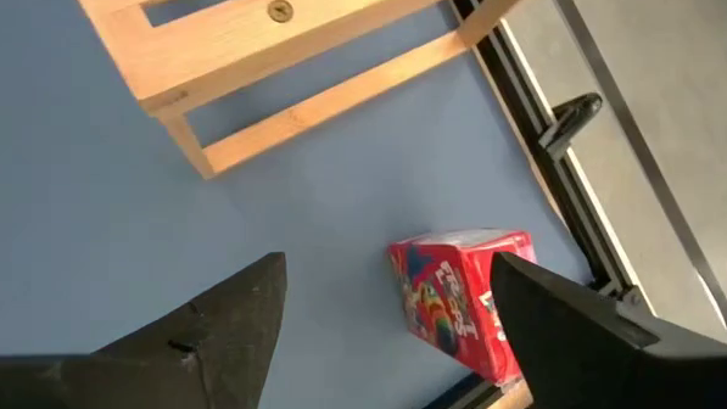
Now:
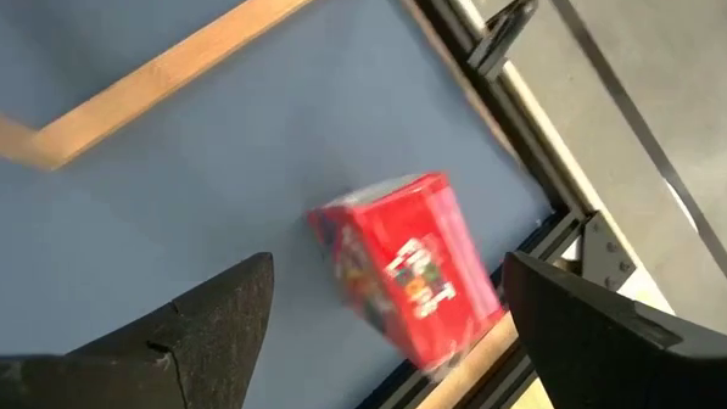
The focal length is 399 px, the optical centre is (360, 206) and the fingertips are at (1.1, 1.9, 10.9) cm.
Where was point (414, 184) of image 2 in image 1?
[506, 237]
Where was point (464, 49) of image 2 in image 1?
[536, 131]
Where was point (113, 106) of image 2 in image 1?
[258, 137]
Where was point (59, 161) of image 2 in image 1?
[213, 173]
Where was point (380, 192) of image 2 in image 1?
[478, 239]
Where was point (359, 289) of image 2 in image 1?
[436, 315]
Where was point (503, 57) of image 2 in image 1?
[568, 142]
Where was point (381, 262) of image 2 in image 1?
[475, 292]
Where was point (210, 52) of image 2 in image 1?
[336, 107]
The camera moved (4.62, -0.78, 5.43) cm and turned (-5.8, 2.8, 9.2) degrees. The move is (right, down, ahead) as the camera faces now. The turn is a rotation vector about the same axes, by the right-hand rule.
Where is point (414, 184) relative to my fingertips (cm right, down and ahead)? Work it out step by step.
Same point in image 1: (506, 237)
Lens distortion: small
Without the rotation = (506, 237) rotated by (5.8, -2.8, -9.2) degrees = (484, 175)
Shift in x = 484 − 414 = 70 px
Pixels from centre = 484 − 360 = 124 px
Depth = (focal length × move right − pixels from centre × move ahead) / shift = (399 × 4.62 − 124 × 5.43) / 70 = (1843.38 − 673.32) / 70 = 1170.06 / 70 = 16.7 cm
Right of the camera = (x − centre x) × depth / focal length = (414 − 360) × 16.7 / 399 = 2.3 cm
Down from the camera = (y − centre y) × depth / focal length = (184 − 206) × 16.7 / 399 = -0.9 cm
Offset = (right, down, depth) − fingertips = (2.3, -0.9, 16.7) − (1.1, 1.9, 10.9) = (1.2, -2.8, 5.8) cm
Between the fingers? no
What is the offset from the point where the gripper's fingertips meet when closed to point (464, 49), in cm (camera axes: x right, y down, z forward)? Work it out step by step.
Same point in image 1: (536, 131)
Lens distortion: small
Without the rotation = (536, 131) rotated by (5.8, -2.8, -9.2) degrees = (500, 64)
Shift in x = 500 − 464 = 36 px
Pixels from centre = 500 − 360 = 140 px
Depth = (focal length × move right − pixels from centre × move ahead) / shift = (399 × 4.62 − 140 × 5.43) / 36 = (1843.38 − 760.2) / 36 = 1083.18 / 36 = 30.1 cm
Right of the camera = (x − centre x) × depth / focal length = (464 − 360) × 30.1 / 399 = 7.8 cm
Down from the camera = (y − centre y) × depth / focal length = (49 − 206) × 30.1 / 399 = -11.8 cm
Offset = (right, down, depth) − fingertips = (7.8, -11.8, 30.1) − (1.1, 1.9, 10.9) = (6.7, -13.7, 19.2) cm
Between the fingers? no
